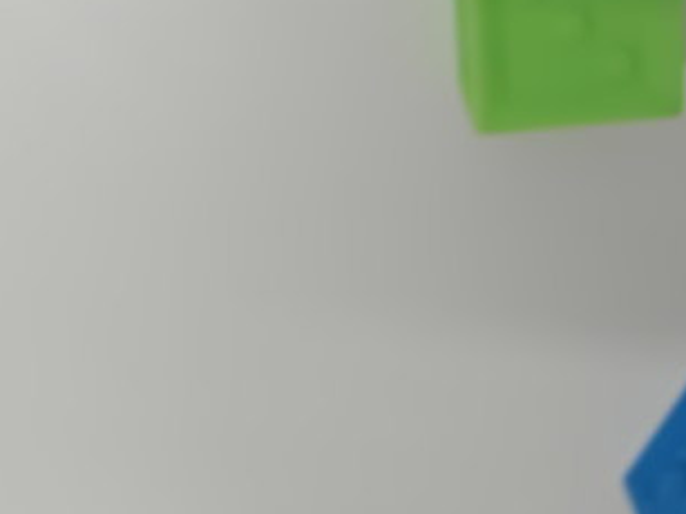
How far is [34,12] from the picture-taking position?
0.341m

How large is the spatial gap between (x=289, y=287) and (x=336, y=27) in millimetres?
87

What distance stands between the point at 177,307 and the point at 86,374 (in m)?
0.040

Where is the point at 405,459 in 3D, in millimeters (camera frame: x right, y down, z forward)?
(21, 69, 395)

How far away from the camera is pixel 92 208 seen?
0.364m

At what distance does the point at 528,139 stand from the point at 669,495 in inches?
4.75

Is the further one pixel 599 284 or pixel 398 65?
pixel 599 284

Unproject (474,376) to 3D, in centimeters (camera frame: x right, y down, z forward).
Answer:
(4.4, 4.0, 38.3)

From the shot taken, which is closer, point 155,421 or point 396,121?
point 396,121

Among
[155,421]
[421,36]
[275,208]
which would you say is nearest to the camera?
[421,36]

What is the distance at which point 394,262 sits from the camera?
1.210 ft

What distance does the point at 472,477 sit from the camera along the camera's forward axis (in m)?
0.397

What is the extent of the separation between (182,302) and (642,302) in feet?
0.494

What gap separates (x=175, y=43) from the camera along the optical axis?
343 millimetres

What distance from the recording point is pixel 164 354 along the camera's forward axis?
0.382 metres

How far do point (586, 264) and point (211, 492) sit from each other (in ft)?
0.495

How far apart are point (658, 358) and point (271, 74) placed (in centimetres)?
15.8

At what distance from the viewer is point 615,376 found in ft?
1.252

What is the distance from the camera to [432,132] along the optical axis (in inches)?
13.86

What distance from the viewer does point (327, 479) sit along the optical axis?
1.308ft

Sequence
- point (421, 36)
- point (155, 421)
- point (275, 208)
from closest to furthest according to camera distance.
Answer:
point (421, 36)
point (275, 208)
point (155, 421)

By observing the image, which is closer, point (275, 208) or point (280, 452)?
point (275, 208)

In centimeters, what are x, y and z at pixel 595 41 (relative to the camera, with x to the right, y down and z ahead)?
(6.6, -5.6, 29.0)
